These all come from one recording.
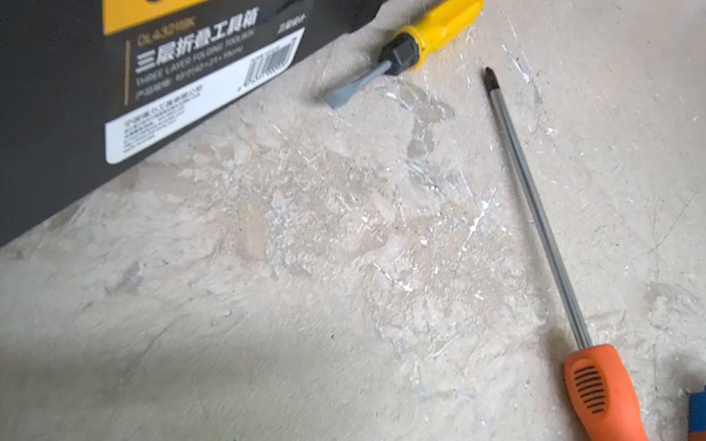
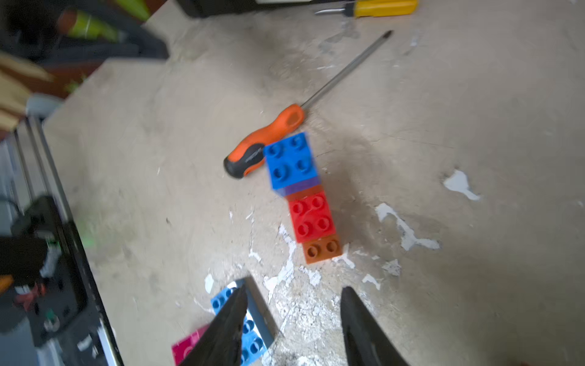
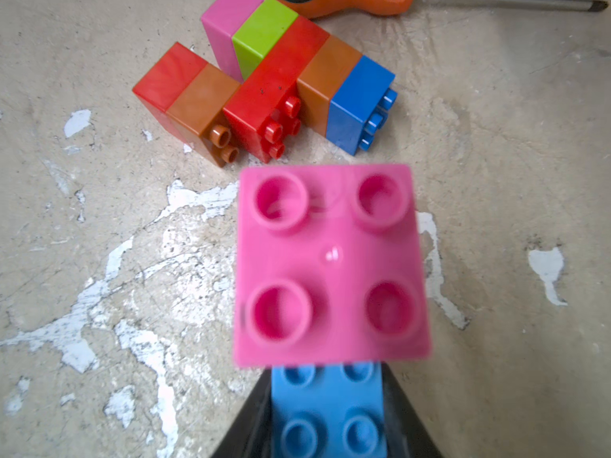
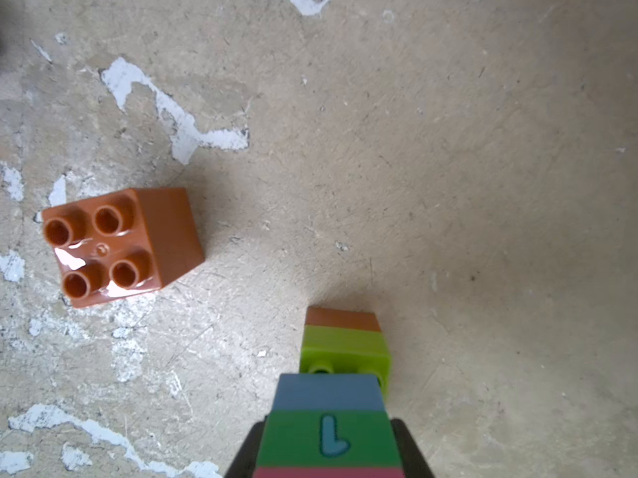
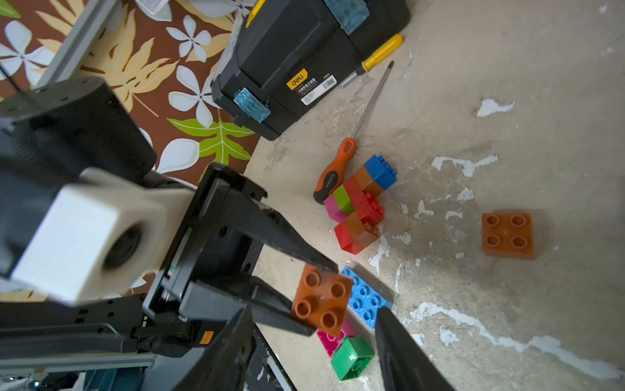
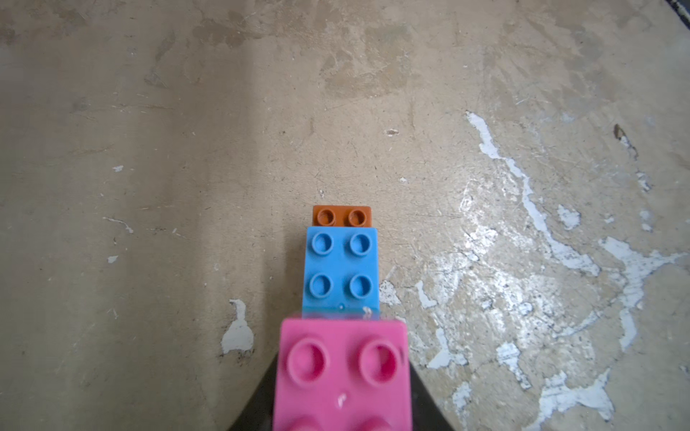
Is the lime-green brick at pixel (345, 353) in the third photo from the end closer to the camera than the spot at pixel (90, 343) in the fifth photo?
Yep

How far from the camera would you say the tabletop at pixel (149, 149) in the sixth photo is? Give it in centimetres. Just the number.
20.2

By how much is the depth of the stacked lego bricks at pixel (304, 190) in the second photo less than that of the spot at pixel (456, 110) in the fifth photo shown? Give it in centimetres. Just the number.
11.4

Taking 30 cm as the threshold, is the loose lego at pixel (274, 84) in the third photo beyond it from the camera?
Nope

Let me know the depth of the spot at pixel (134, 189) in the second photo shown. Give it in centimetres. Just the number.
29.2

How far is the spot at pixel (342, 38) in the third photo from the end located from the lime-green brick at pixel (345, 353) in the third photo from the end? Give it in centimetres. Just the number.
11.3

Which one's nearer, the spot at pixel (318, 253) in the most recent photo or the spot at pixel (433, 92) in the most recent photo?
spot at pixel (318, 253) in the most recent photo

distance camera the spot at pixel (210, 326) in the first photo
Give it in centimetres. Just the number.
15.3

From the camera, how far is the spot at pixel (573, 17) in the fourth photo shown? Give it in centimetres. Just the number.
13.2

